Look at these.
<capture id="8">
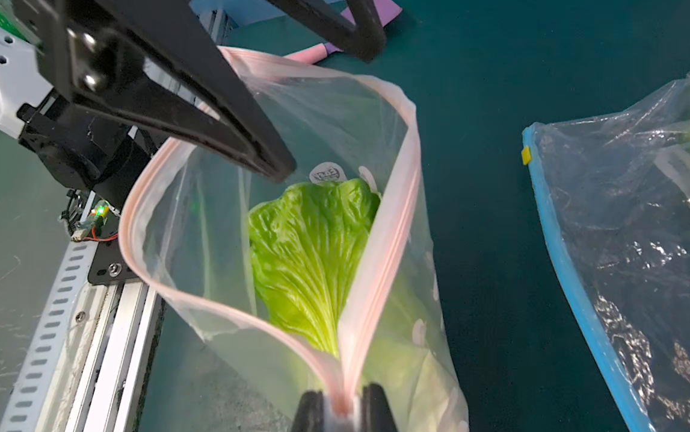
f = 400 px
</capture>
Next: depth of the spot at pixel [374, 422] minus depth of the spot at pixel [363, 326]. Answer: That's about -2.3 cm.
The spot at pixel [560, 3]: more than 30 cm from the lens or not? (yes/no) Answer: yes
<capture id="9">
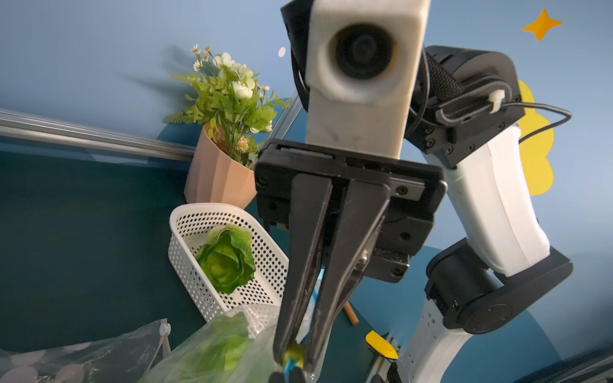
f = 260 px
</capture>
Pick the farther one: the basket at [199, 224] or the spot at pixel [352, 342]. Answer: The spot at pixel [352, 342], by depth.
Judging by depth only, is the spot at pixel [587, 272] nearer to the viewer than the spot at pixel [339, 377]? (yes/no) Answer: no
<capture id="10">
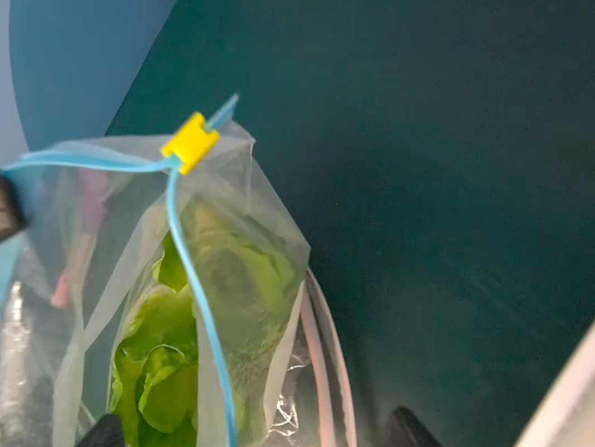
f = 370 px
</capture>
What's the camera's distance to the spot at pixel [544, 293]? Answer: About 28.6 cm from the camera.
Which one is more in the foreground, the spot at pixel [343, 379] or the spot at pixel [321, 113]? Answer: The spot at pixel [343, 379] is the nearer one.
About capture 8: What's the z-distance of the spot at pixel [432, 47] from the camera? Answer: That's 47.2 cm.
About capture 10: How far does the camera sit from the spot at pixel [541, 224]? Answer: 29.8 cm from the camera.
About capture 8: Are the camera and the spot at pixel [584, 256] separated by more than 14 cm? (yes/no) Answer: yes
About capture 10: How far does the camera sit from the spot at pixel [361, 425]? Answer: The depth is 31.0 cm.
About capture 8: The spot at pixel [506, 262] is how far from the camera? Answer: Estimated at 33.2 cm.
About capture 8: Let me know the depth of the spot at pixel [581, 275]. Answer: Approximately 27.8 cm.
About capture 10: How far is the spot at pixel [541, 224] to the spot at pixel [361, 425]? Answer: They're about 19.2 cm apart.
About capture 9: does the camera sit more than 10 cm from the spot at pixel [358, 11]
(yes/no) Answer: no
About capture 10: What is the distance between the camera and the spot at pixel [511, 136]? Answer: Approximately 32.2 cm.
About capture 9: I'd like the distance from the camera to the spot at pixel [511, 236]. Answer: 28.8 cm.
